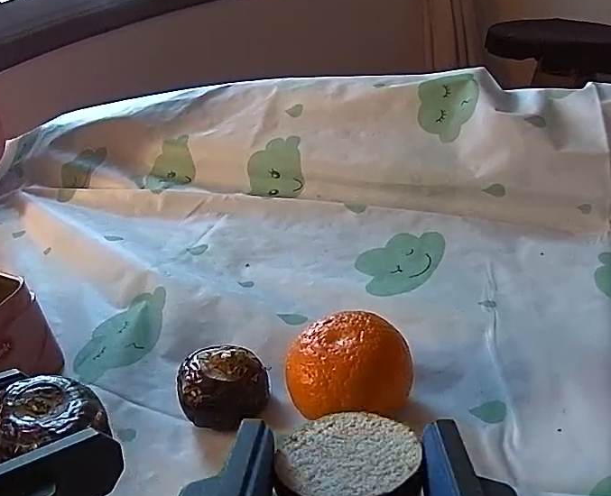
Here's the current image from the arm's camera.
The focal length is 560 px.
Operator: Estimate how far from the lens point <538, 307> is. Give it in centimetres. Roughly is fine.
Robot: 23 cm.
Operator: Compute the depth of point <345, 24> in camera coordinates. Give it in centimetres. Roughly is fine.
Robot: 189 cm.
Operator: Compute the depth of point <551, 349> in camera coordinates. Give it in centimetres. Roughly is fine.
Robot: 21 cm.
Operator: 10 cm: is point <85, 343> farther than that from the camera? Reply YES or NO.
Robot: YES.
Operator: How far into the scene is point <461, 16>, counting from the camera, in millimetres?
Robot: 2130 mm.
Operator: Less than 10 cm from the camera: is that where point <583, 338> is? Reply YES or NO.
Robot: NO.
